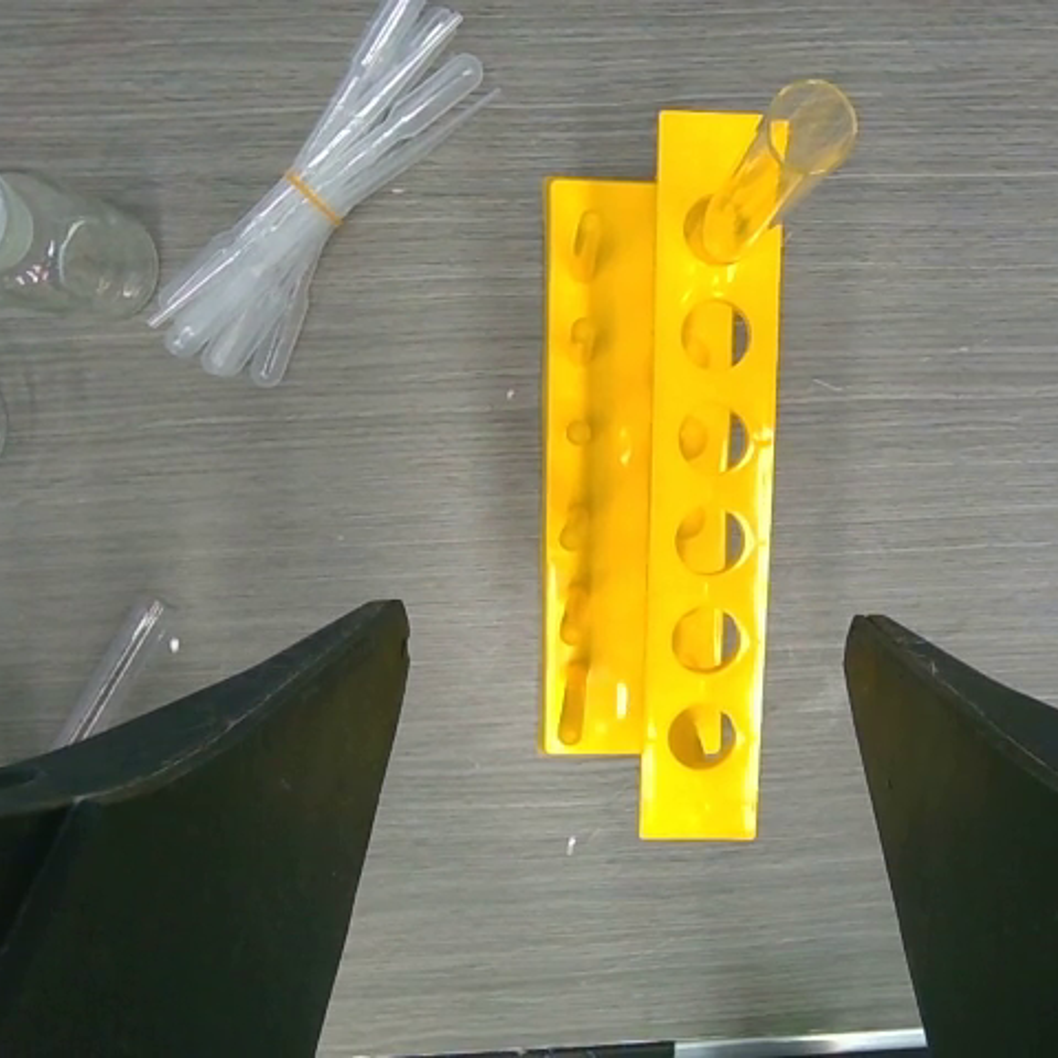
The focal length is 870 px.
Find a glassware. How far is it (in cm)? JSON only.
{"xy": [45, 247], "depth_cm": 27.4}
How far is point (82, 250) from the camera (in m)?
0.291
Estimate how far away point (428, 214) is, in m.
0.342
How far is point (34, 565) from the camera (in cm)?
34.7
